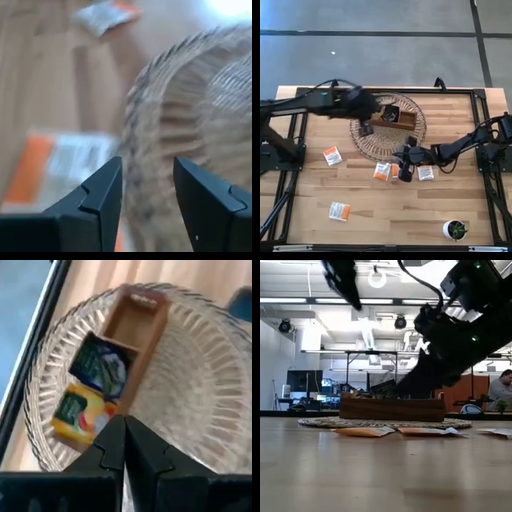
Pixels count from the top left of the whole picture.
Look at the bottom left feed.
Q: Order the black sachet at (101, 365) and the spot at (187, 459) by distance to the camera: which is closest?
A: the spot at (187, 459)
Q: The spot at (50, 326) from the black sachet at (101, 365), distance in cm?
A: approx. 18.6 centimeters
Q: The spot at (225, 406) or the spot at (50, 326), which one's closer?
A: the spot at (225, 406)
Q: From the camera's point of view, is the spot at (27, 388) more than 80 centimeters away? Yes or no?
A: no
